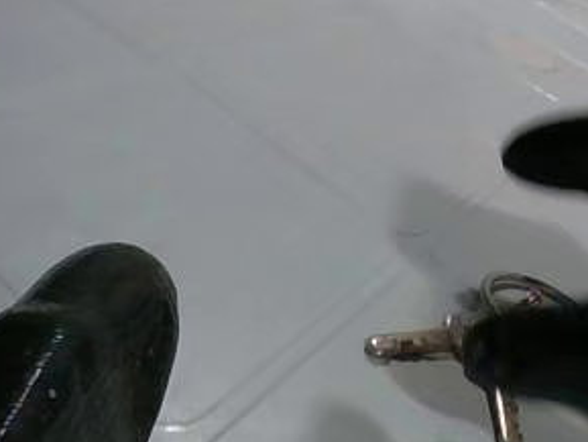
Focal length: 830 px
What depth does the camera see pixel (428, 143) at? (in cm) Digits only.
=> 31.7
Pixel (116, 430) and pixel (92, 7): which one is nearer to the camera?
=> pixel (116, 430)
Pixel (330, 300) to pixel (320, 420), how far? (in cm) Digits only.
=> 4.3
Pick the farther one: pixel (330, 300) or pixel (119, 9).
=> pixel (119, 9)
Can you measure pixel (119, 9) to pixel (116, 430)? (in cm) Digits only.
=> 28.2
